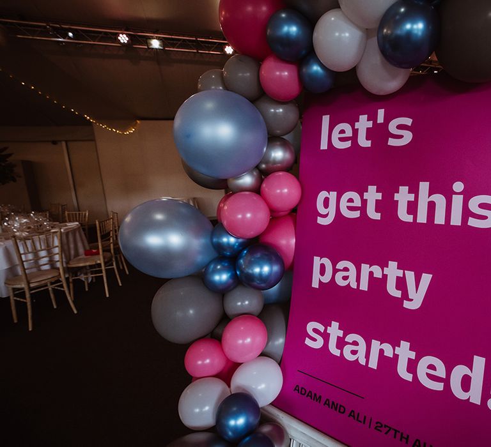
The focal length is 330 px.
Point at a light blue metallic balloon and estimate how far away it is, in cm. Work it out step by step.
Location: (166, 238)
Endpoints: (120, 230), (212, 246)
Apparent span = √((212 − 120)² + (246 − 230)²) = 93 px
True span ≈ 35.6 cm
Depth = focal length × true span / apparent span = 330 × 35.6 / 93 = 126.3 cm
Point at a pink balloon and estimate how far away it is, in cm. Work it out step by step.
Location: (281, 237)
Endpoints: (279, 217), (285, 269)
Apparent span = √((285 − 279)² + (269 − 217)²) = 52 px
True span ≈ 21.8 cm
Depth = focal length × true span / apparent span = 330 × 21.8 / 52 = 138.3 cm
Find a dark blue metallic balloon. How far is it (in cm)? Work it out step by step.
Location: (289, 34)
Endpoints: (280, 9), (298, 60)
Apparent span = √((298 − 280)² + (60 − 9)²) = 54 px
True span ≈ 17.3 cm
Depth = focal length × true span / apparent span = 330 × 17.3 / 54 = 105.7 cm
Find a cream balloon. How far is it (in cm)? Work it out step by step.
Location: (379, 69)
Endpoints: (367, 32), (392, 92)
Apparent span = √((392 − 367)² + (92 − 32)²) = 65 px
True span ≈ 20.6 cm
Depth = focal length × true span / apparent span = 330 × 20.6 / 65 = 104.6 cm
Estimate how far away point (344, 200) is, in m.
1.21
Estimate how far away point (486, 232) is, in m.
0.95
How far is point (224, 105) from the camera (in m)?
1.10
